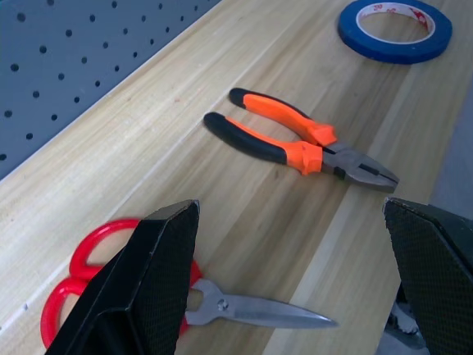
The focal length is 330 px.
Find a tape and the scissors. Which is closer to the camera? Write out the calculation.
Tape: pixel (427, 48), depth ~ 31.3 cm
Scissors: pixel (320, 153), depth ~ 23.9 cm
Depths: 23.9 < 31.3
Answer: scissors
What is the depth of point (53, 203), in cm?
24.4
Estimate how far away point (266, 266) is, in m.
0.21
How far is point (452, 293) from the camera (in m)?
0.07
